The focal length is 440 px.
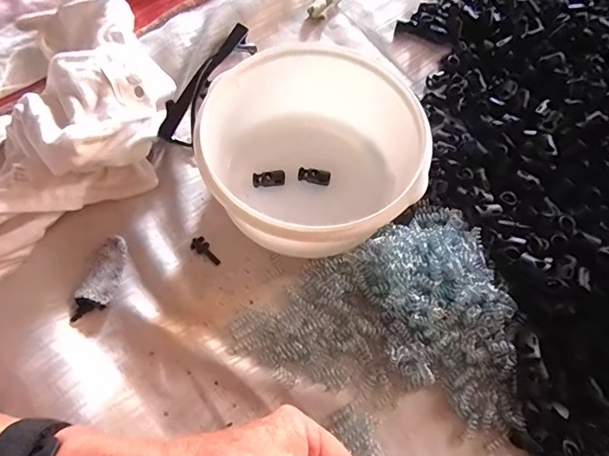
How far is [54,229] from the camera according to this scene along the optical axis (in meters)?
0.344

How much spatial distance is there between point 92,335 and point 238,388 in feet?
0.378

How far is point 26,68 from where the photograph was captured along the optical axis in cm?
40.3

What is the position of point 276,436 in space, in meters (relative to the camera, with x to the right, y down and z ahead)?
(-0.014, 0.104, 0.216)

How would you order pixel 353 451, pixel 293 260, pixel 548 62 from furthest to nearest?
pixel 548 62, pixel 293 260, pixel 353 451

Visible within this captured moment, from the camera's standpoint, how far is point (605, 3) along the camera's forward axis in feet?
1.374

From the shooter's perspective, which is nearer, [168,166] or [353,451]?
[353,451]

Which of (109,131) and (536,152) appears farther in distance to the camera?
(536,152)

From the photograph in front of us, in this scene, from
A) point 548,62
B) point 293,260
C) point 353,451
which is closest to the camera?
point 353,451

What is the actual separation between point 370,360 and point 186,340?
13.3 centimetres

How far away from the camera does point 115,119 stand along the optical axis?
319mm

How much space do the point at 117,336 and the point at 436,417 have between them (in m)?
0.236

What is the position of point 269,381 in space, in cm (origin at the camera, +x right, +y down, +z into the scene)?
(-2.5, 10.8, 30.4)

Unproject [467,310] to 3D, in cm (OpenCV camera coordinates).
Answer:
(11.5, 5.9, 31.7)

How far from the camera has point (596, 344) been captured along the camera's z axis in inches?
12.20

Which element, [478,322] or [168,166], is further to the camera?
[168,166]

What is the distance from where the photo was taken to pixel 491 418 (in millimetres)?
306

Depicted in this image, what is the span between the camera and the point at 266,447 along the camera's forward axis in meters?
0.207

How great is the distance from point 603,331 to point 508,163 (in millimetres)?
140

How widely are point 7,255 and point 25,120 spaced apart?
10.1 cm

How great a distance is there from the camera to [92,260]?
330mm

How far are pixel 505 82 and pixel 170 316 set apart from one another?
34.9 cm

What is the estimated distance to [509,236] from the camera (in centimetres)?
33.8
